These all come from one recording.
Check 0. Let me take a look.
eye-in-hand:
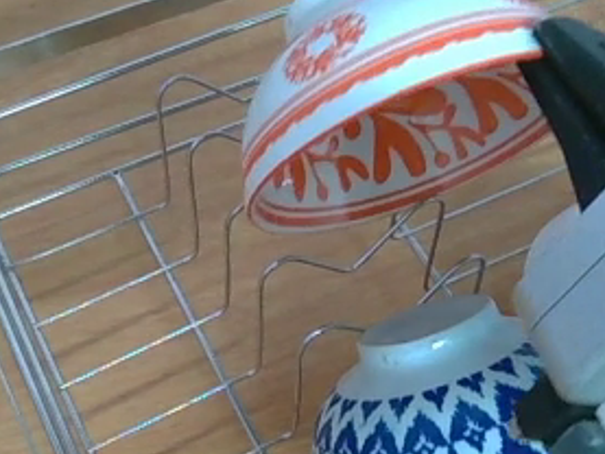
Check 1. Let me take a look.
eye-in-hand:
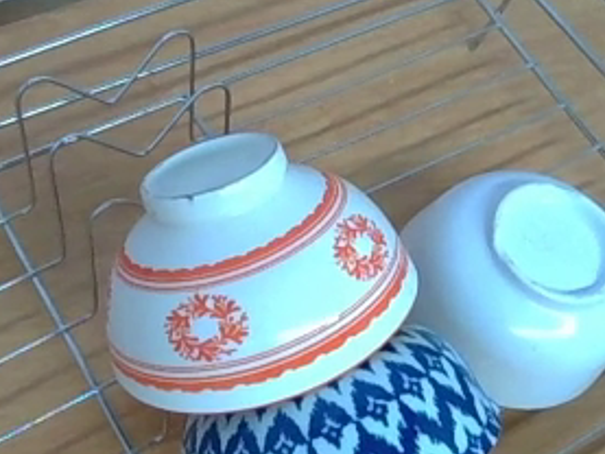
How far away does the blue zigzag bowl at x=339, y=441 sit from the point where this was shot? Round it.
Around 0.25 m
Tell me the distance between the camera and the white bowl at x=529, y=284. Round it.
Around 0.35 m
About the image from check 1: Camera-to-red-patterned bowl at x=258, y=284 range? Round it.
Around 0.26 m
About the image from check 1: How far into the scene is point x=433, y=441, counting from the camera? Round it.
Around 0.26 m
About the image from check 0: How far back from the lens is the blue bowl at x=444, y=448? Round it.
Around 0.26 m
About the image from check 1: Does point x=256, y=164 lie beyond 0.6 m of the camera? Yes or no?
No
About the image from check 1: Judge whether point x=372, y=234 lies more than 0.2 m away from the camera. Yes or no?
Yes
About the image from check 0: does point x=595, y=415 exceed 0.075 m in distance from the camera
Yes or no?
Yes
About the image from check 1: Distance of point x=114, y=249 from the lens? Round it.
Around 0.41 m
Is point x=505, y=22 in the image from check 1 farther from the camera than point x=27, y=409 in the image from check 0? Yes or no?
Yes
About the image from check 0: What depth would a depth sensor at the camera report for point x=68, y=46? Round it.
Around 0.34 m
